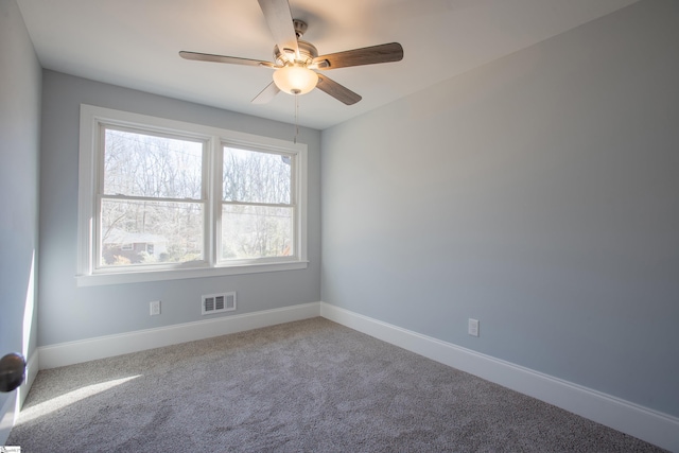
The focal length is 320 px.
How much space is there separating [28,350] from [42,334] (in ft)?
1.25

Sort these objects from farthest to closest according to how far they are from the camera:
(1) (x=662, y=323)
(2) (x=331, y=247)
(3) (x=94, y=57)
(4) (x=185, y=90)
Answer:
(2) (x=331, y=247) > (4) (x=185, y=90) > (3) (x=94, y=57) > (1) (x=662, y=323)

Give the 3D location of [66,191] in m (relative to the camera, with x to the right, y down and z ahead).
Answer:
(-2.36, -0.30, 2.80)

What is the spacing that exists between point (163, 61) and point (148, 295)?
2.13m

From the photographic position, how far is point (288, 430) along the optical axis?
191cm

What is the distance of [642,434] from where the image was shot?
1831mm

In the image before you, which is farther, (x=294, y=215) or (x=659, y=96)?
(x=294, y=215)

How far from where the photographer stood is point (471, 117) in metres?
2.69

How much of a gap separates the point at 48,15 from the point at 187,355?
108 inches

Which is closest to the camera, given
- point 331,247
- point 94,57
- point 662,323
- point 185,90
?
point 662,323

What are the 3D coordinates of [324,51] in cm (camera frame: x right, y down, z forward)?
(-11, -130, 242)

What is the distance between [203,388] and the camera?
2391 millimetres

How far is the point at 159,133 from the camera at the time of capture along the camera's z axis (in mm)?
3287

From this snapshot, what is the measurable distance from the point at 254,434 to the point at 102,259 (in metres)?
2.22

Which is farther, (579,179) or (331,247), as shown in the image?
(331,247)

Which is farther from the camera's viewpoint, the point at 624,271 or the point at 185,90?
the point at 185,90

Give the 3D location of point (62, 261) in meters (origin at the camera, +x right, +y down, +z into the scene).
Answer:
(-2.38, 0.30, 2.78)

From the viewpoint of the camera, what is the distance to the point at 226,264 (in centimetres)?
367

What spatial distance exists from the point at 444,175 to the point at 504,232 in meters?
0.73

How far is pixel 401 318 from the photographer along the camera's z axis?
10.7ft

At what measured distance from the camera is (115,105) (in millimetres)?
3014

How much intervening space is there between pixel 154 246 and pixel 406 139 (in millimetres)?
2744

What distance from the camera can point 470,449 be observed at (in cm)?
175
